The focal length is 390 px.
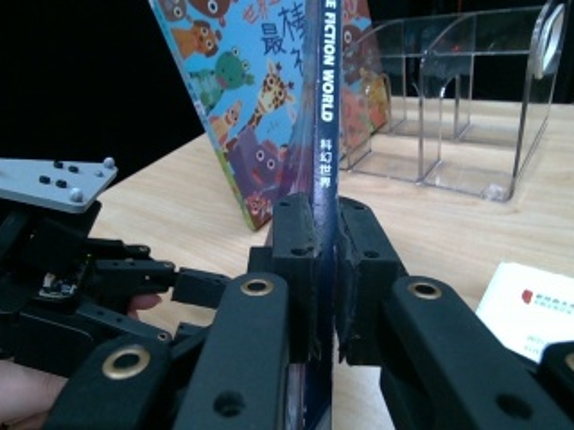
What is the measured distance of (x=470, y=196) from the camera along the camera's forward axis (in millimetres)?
352

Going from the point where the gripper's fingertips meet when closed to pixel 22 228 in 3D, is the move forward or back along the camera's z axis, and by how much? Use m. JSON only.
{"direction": "forward", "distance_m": 0.057}

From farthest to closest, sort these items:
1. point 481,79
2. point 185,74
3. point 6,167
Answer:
point 481,79
point 185,74
point 6,167

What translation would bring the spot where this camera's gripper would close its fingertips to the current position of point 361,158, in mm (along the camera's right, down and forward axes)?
(76, -71, 332)

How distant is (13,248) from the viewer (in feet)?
0.559

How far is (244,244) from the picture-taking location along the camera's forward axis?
0.360m

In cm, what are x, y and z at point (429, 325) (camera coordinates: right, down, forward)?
(2.3, 1.8, 6.3)

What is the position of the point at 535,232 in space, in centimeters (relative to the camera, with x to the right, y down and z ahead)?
(19.2, 1.3, 29.9)

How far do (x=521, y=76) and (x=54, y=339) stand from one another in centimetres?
189.1

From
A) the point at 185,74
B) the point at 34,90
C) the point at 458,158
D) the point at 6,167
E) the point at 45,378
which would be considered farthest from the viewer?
the point at 34,90

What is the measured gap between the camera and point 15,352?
0.564 feet

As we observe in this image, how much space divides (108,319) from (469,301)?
219 mm

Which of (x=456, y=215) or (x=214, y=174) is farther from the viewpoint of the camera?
(x=214, y=174)

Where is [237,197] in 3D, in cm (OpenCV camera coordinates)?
(-4.5, -1.6, 35.5)

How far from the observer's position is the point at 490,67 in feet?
5.760

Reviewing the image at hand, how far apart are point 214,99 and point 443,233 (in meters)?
0.218

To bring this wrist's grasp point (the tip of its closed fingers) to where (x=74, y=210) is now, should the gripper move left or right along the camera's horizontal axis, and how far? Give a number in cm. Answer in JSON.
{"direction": "left", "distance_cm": 10.2}

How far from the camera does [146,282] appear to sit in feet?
0.804

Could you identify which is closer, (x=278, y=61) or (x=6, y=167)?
(x=6, y=167)

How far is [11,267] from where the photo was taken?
181mm

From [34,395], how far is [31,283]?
5.6 centimetres

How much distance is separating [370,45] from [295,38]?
12.5 cm

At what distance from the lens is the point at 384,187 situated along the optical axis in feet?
1.291

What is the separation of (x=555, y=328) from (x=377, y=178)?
24.3 cm

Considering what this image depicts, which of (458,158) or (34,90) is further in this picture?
(34,90)

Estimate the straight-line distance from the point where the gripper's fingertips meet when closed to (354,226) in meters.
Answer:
0.023

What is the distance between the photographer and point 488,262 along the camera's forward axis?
0.929 feet
